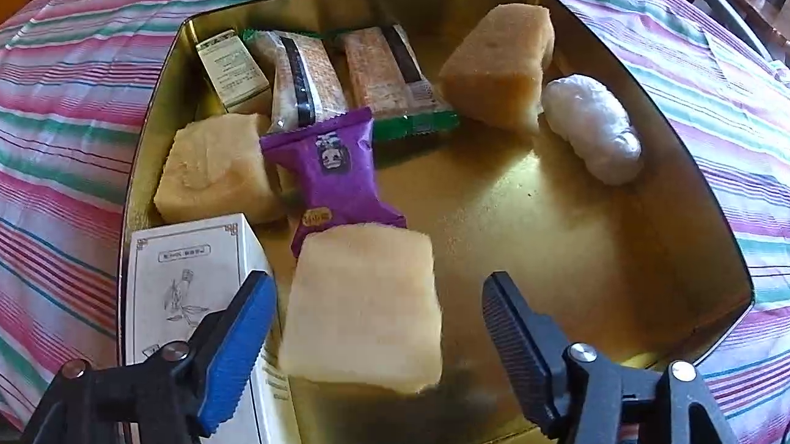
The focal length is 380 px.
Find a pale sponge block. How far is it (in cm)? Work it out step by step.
Location: (363, 309)
Opposite edges: (290, 295), (441, 315)
Apparent size = sqrt((441 - 290)**2 + (315 - 295)**2) = 152 px
Real size ~ 5.4 cm
Distance from the camera = focal length * real size / apparent size = 380 * 5.4 / 152 = 13.5 cm
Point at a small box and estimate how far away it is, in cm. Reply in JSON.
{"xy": [187, 271], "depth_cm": 12.1}
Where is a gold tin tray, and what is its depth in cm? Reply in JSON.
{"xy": [638, 268], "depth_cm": 17.5}
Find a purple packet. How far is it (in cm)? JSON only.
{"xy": [330, 155], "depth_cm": 17.2}
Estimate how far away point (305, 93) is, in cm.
20.0
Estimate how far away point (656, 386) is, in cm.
6.0
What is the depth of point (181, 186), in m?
0.163
